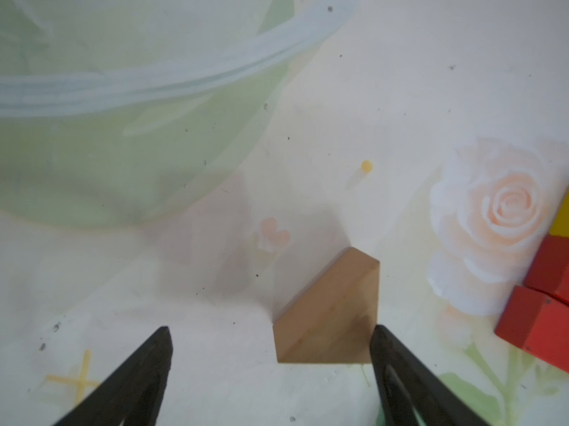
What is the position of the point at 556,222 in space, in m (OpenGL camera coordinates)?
(0.154, -0.005, -0.143)

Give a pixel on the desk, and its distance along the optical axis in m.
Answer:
(420,92), 0.132 m

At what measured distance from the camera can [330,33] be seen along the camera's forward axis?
124 mm

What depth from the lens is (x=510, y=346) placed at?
0.145 metres

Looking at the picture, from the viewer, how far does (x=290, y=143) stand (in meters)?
0.124

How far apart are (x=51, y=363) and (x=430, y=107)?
232 mm

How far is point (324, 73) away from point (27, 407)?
21.7cm

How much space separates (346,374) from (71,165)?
17.4cm

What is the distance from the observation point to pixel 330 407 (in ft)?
0.439

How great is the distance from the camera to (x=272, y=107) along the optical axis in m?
0.122

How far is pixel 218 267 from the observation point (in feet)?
0.403

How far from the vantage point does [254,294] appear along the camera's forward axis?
126 mm

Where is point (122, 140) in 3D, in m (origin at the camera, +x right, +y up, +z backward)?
(-0.080, 0.034, -0.114)

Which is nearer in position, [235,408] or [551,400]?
[235,408]

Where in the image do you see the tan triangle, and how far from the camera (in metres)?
(328, 316), 0.103 metres

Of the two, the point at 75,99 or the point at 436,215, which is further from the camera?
the point at 436,215

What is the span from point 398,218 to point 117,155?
0.149 meters

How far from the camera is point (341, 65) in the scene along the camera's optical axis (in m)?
0.126
